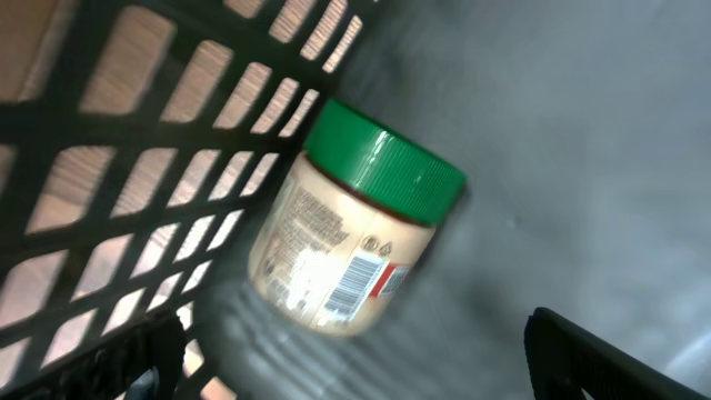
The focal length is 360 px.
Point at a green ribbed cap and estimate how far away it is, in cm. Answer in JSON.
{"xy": [373, 160], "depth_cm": 13.3}
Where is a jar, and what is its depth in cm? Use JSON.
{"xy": [369, 193], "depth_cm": 13.5}
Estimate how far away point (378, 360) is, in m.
0.219
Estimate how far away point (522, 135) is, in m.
0.184
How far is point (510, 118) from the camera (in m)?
0.184
